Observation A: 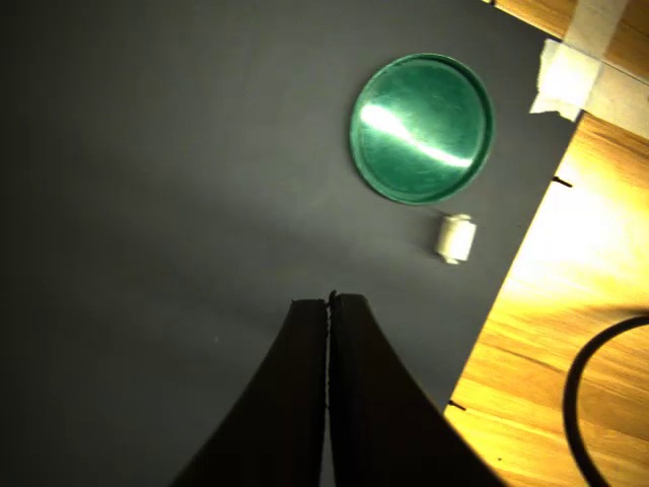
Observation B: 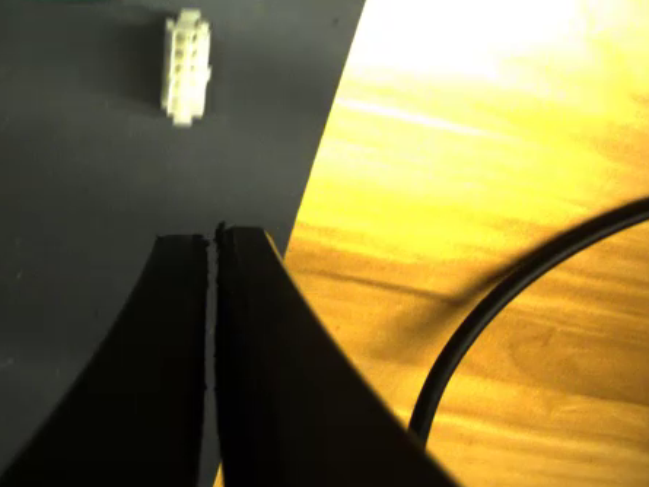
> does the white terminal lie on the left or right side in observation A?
Right.
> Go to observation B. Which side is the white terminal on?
Left.
